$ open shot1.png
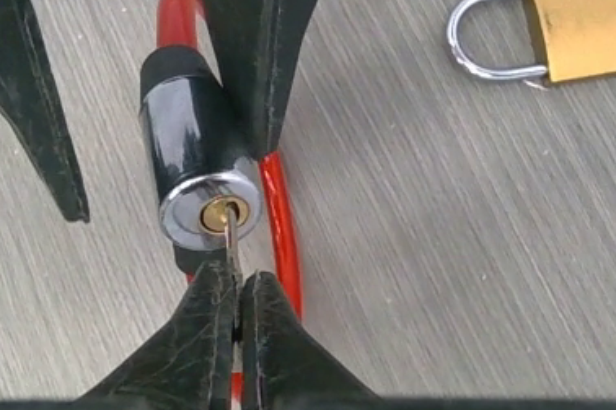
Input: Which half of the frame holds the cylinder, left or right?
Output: left
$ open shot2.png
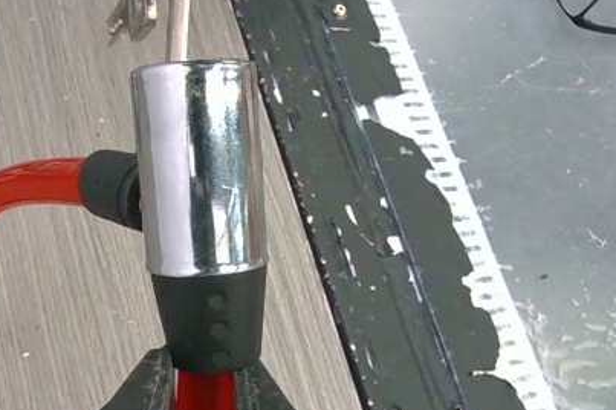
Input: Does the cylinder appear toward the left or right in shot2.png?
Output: left
